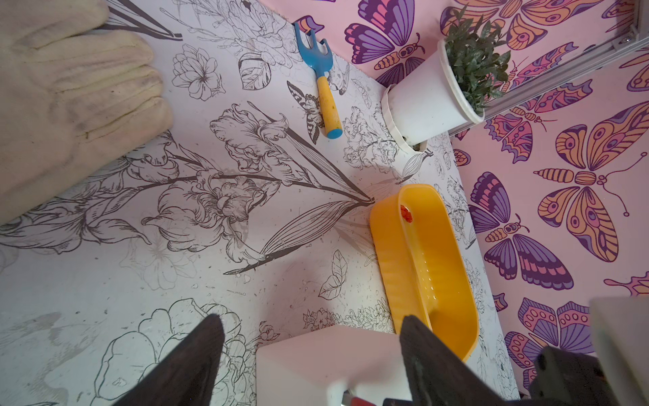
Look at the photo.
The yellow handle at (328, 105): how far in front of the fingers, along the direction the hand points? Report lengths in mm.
322 mm.
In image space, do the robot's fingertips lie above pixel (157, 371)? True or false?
True.
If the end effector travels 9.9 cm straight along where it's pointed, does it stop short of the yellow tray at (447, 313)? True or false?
True.
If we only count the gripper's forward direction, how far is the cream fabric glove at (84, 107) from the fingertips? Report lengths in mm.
128 mm.
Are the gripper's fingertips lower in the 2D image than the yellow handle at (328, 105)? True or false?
True.
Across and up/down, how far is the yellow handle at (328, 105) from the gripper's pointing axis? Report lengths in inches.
Right 0.9 in / up 2.0 in.
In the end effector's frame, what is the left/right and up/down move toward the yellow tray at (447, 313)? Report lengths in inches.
Right 9.5 in / down 10.6 in.
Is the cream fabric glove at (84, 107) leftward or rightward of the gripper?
Left.
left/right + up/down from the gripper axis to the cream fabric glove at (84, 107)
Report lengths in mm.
Left 180 mm / up 68 mm.
